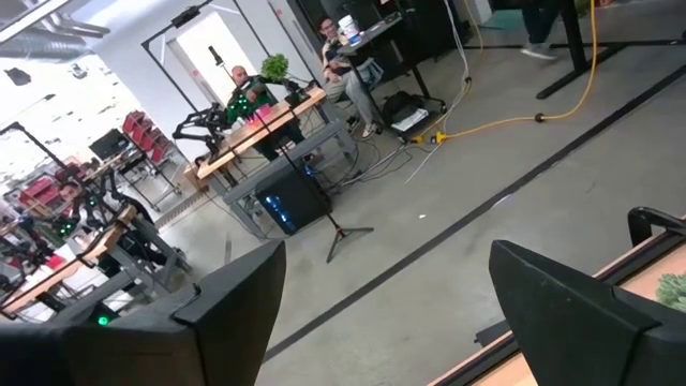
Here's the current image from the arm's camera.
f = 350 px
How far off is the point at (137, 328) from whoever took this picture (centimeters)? Around 5.7 centimeters.
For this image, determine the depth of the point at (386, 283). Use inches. 82.9 inches, roughly.
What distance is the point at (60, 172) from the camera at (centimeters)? I'd say 321.7 centimeters.
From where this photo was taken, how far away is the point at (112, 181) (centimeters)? I'd say 366.1 centimeters.
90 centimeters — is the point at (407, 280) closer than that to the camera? No.
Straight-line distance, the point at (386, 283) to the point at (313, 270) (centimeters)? Close to 70.2 centimeters.
